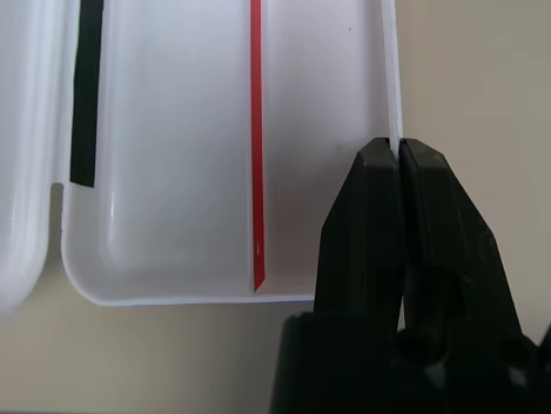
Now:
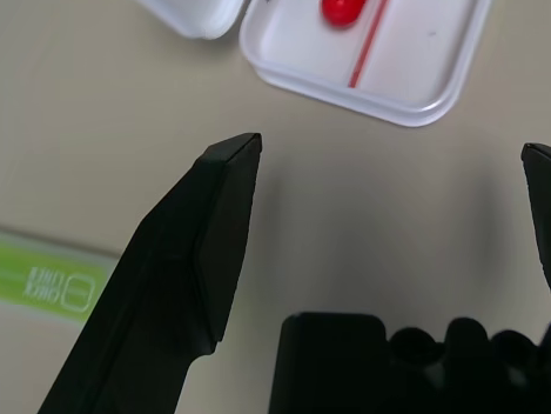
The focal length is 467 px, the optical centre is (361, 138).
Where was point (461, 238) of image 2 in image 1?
out of view
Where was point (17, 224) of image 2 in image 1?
out of view
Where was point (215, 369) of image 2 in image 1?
out of view
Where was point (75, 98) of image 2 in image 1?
out of view
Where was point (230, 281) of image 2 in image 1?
on the gripper
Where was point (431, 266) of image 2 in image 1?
out of view
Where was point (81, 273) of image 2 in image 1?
out of view
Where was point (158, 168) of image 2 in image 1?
out of view
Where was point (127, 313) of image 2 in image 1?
on the gripper
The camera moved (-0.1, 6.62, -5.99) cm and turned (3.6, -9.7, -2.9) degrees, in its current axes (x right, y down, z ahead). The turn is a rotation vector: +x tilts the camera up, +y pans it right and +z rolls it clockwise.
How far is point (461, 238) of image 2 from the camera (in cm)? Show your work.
In image 1: out of view, so can't triangulate
Depth by eye: about 16.7 cm
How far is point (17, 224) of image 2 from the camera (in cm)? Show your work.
In image 1: out of view, so can't triangulate
Depth by eye: about 18.6 cm
